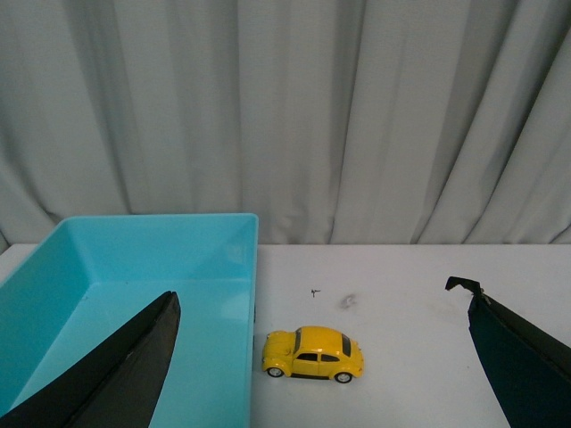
- am i right that the surface at (249,371) is further from camera than the yellow beetle toy seen at (314,353)
- No.
- Camera-to-surface at (344,259) range? Give it in centimeters. Use a full sentence.
- The estimated depth of the surface at (344,259) from the camera is 54.4 centimeters.
- please estimate depth for the surface at (274,277)
Give it in centimeters. Use a full sentence.
- The distance from the camera to the surface at (274,277) is 50.6 centimeters.
- Does the teal bin seen at (233,234) lie beyond 100 centimeters of the camera?
- No.
- How far away does the surface at (239,182) sit from the point where this was shot? Give it in centimeters. Use a full sentence.
- From where the picture was taken, the surface at (239,182) is about 49.8 centimeters away.
